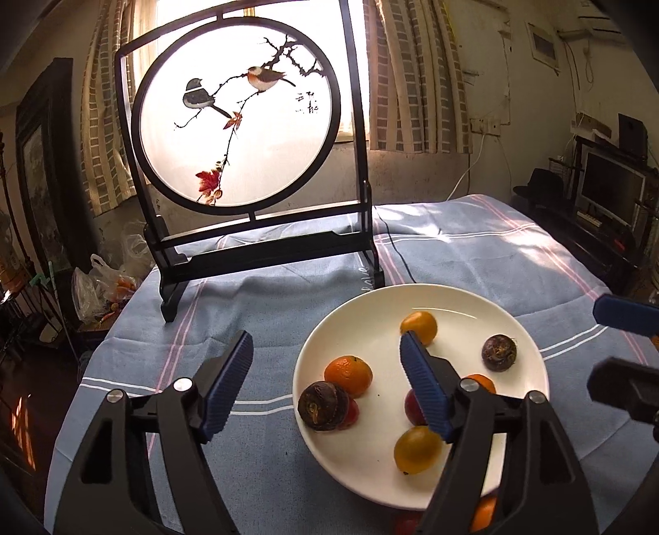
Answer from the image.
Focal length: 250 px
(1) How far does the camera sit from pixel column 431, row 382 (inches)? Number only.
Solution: 3.1
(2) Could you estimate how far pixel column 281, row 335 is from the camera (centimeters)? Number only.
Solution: 31.2
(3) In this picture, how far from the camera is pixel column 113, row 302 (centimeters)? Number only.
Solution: 80.9
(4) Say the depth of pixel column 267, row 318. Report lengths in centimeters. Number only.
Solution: 33.8
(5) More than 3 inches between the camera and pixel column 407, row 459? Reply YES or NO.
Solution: YES
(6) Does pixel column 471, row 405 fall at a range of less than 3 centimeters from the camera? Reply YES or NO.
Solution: NO
